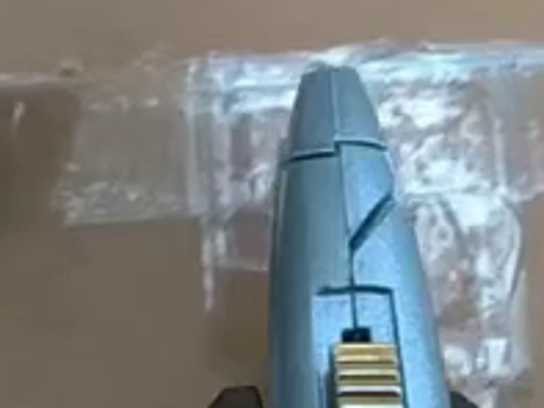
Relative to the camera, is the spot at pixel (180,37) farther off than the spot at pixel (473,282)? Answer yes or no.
Yes
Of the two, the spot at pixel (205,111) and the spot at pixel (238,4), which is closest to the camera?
The spot at pixel (205,111)
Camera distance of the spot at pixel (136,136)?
15.0 centimetres
